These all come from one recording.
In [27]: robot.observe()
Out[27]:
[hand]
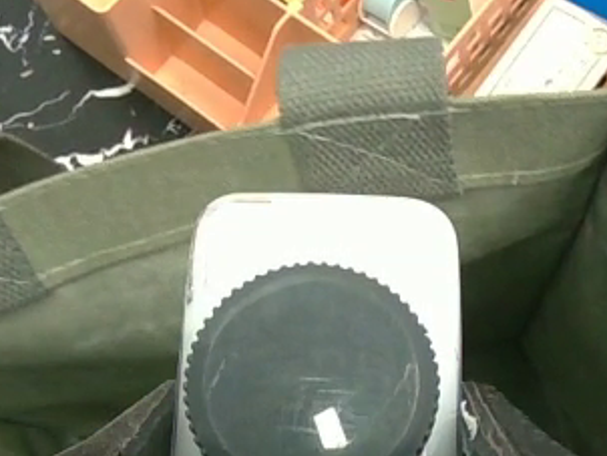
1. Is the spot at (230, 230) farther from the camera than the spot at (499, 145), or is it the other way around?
As for the spot at (230, 230) and the spot at (499, 145), the farther away is the spot at (499, 145).
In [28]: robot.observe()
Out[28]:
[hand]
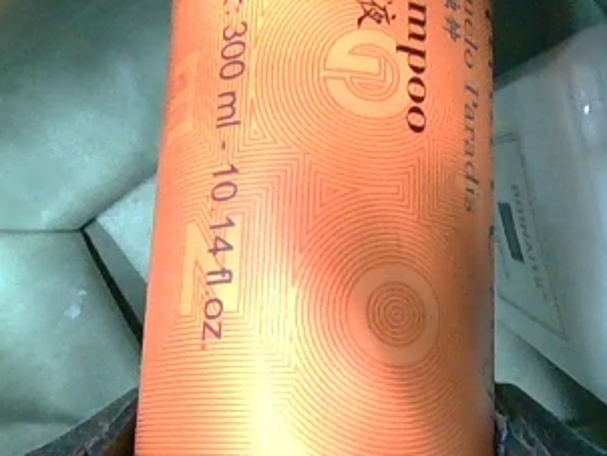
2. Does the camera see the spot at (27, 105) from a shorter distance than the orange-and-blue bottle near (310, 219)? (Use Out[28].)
no
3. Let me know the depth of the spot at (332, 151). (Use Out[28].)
In camera coordinates, the spot at (332, 151) has a depth of 4.2 inches.
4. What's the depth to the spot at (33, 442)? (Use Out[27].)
Along the camera's viewing axis, the spot at (33, 442) is 11.8 inches out.
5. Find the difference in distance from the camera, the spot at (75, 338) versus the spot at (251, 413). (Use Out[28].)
The extra depth of the spot at (75, 338) over the spot at (251, 413) is 6.7 inches.
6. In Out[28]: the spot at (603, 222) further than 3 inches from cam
yes
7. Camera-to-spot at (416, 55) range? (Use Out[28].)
Looking through the camera, the spot at (416, 55) is about 4.5 inches away.
